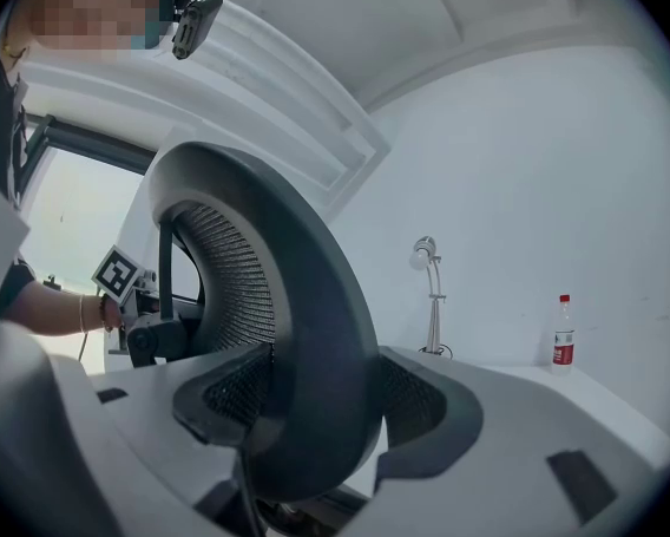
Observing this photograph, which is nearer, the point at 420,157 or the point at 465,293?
the point at 465,293

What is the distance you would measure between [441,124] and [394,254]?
2.602 ft

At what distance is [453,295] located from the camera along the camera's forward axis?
2.031ft

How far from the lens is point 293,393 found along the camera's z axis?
8.1cm

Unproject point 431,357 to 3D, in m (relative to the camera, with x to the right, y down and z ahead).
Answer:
(0.045, 0.042, 0.074)

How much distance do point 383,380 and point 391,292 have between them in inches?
29.92

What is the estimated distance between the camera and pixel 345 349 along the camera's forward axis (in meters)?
0.077

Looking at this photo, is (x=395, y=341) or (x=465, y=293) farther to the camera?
(x=395, y=341)

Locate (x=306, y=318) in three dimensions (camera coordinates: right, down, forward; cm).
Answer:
(-1.3, 2.3, 8.0)

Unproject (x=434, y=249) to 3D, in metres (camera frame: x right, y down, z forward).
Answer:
(0.268, -0.049, 0.446)

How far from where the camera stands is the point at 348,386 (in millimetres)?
76

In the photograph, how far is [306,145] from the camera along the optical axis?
970 mm

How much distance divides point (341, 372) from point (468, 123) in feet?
3.897

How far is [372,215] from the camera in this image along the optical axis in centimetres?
97.0

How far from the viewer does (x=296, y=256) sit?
7.8 centimetres

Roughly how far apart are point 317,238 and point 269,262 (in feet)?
0.089

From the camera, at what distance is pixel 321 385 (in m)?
0.078

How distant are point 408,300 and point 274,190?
0.768 metres

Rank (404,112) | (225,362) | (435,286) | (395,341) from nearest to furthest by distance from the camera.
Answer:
(225,362)
(435,286)
(395,341)
(404,112)

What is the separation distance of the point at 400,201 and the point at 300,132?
0.695 m

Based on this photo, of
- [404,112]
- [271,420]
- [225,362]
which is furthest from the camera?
[404,112]

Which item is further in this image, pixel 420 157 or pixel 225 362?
pixel 420 157

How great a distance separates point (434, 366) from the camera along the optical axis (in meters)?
0.065
